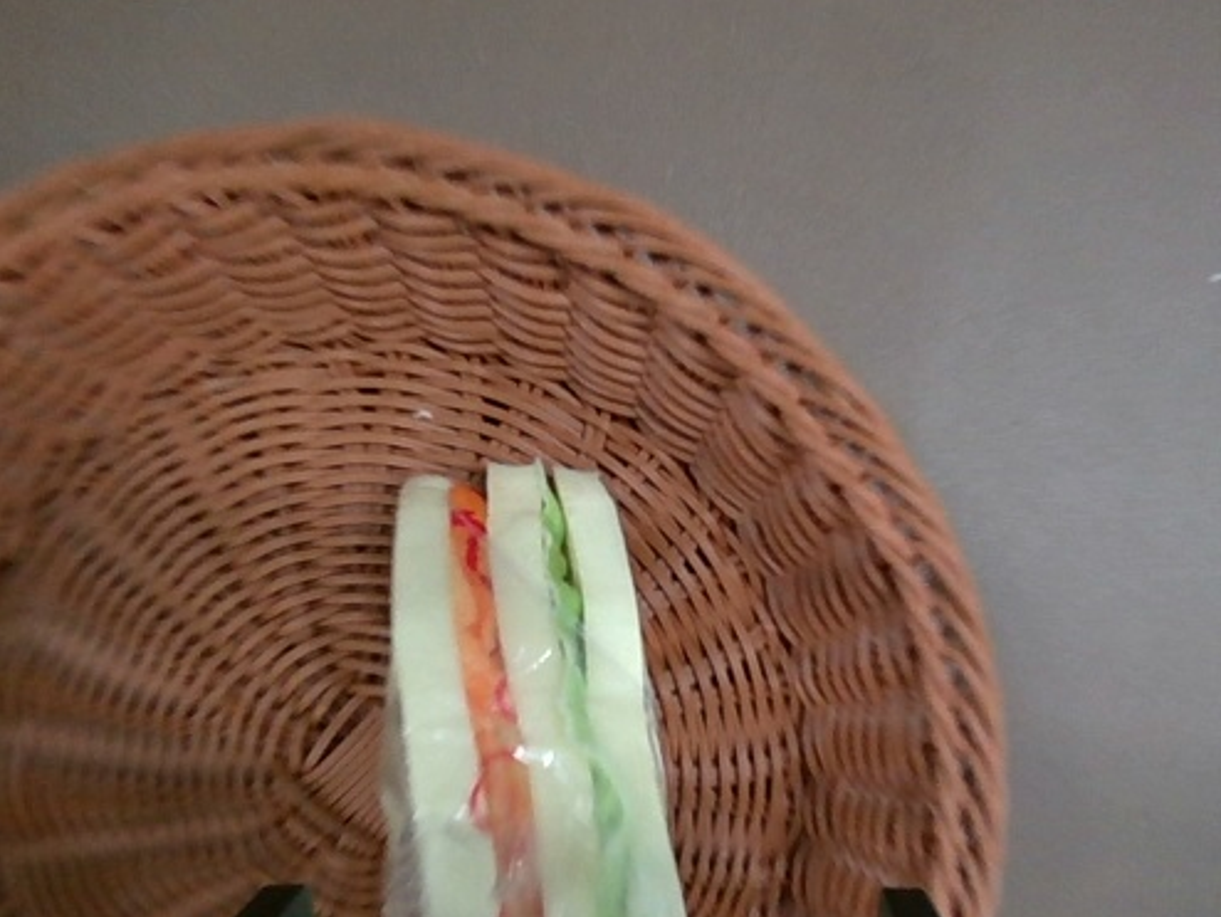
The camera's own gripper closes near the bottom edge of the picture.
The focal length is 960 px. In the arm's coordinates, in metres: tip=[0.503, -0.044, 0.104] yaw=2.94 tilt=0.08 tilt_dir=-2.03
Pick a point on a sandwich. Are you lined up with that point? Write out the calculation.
Sandwich: pixel (540, 858)
Spot straight below the gripper: (609, 852)
Gap right in the image ≈ -0.013 m
Gap up in the image ≈ -0.001 m
Image right, in the arm's axes = (cos(yaw), sin(yaw)) = (cos(2.94), sin(2.94)) = (-0.980, 0.200)
Image up, in the arm's axes = (-sin(yaw), cos(yaw)) = (-0.200, -0.980)
Move = gap right · image right + gap up · image up = -0.013 · (-0.980, 0.200) + (-0.001) · (-0.200, -0.980) = (0.013, -0.002) m
New position = tip + move = (0.503, -0.044) + (0.013, -0.002) = (0.516, -0.046) m
Length of the move = √(0.013² + (-0.002)²) = 0.013 m
Lined up (within 0.02 m)? 0.013 < 0.02, so yes
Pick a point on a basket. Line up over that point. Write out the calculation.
Basket: pixel (174, 611)
Spot straight below the gripper: (609, 852)
Gap right in the image ≈ -0.115 m
Gap up in the image ≈ 0.043 m
Image right, in the arm's axes = (cos(yaw), sin(yaw)) = (cos(2.94), sin(2.94)) = (-0.980, 0.200)
Image up, in the arm's axes = (-sin(yaw), cos(yaw)) = (-0.200, -0.980)
Move = gap right · image right + gap up · image up = -0.115 · (-0.980, 0.200) + 0.043 · (-0.200, -0.980) = (0.104, -0.065) m
New position = tip + move = (0.503, -0.044) + (0.104, -0.065) = (0.607, -0.109) m
Length of the move = √(0.104² + (-0.065)²) = 0.123 m
Lined up to begin with (within 0.02 m)? 0.123 ≥ 0.02, so no
